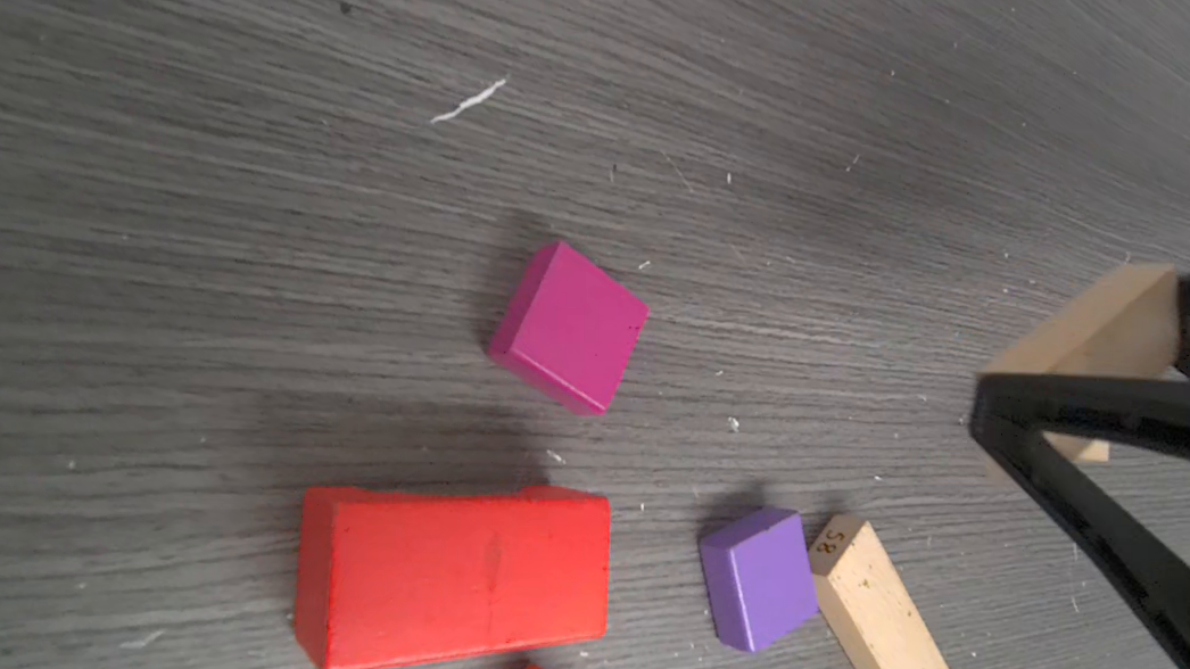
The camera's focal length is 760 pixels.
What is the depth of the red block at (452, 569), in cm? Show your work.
Actual size ≈ 3.0 cm
Edge pixels: (452, 497), (453, 659)
Apparent size = √((453 − 452)² + (659 − 497)²) = 162 px
Distance from the camera = focal length × actual size ÷ apparent size = 760 × 3.0 ÷ 162 = 14.1 cm
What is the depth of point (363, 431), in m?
0.172
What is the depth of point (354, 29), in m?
0.174
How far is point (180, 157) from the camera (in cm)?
15.4
